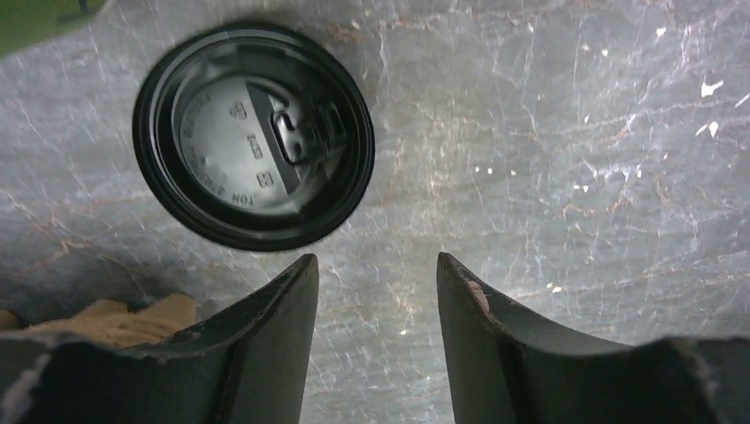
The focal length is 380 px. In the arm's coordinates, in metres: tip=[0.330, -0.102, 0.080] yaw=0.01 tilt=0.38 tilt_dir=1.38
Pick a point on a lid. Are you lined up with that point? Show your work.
Lid: at (254, 137)
Going straight down, the gripper lands at: (366, 186)
Gap right in the image ≈ -0.049 m
Gap up in the image ≈ 0.038 m
Image right, in the arm's axes = (cos(yaw), sin(yaw)) = (cos(0.01), sin(0.01)) = (1.000, 0.010)
Image up, in the arm's axes = (-sin(yaw), cos(yaw)) = (-0.010, 1.000)
Move = gap right * image right + gap up * image up = -0.049 * (1.000, 0.010) + 0.038 * (-0.010, 1.000) = (-0.049, 0.038) m
New position = tip + move = (0.330, -0.102) + (-0.049, 0.038) = (0.281, -0.064) m
Length of the move = sqrt((-0.049)^2 + 0.038^2) = 0.062 m
Lined up (within 0.02 m)? 0.062 >= 0.02, so no
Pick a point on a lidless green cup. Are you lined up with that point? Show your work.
Lidless green cup: at (34, 19)
Going straight down, the gripper lands at: (366, 186)
Gap right in the image ≈ -0.096 m
Gap up in the image ≈ 0.084 m
Image right, in the arm's axes = (cos(yaw), sin(yaw)) = (cos(0.01), sin(0.01)) = (1.000, 0.010)
Image up, in the arm's axes = (-sin(yaw), cos(yaw)) = (-0.010, 1.000)
Move = gap right * image right + gap up * image up = -0.096 * (1.000, 0.010) + 0.084 * (-0.010, 1.000) = (-0.097, 0.083) m
New position = tip + move = (0.330, -0.102) + (-0.097, 0.083) = (0.233, -0.019) m
Length of the move = sqrt((-0.097)^2 + 0.083^2) = 0.128 m
Lined up (within 0.02 m)? 0.128 >= 0.02, so no
